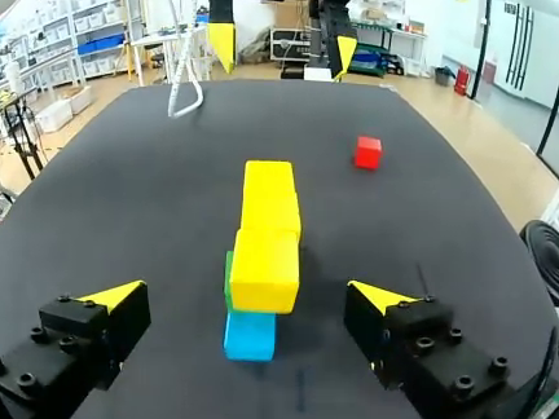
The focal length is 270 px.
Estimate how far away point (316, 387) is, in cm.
13.9
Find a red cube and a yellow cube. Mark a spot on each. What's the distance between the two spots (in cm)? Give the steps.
Red cube: at (368, 154), depth: about 31.6 cm
Yellow cube: at (264, 283), depth: about 11.2 cm
Gap across the image: about 15.8 cm
Depth gap = 31.6 - 11.2 = 20.4 cm
Straight-line distance = sqrt(gap across the image^2 + depth gap^2) = sqrt(15.8^2 + 20.4^2) = 25.8 cm
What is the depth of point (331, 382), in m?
0.14
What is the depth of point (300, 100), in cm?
50.3
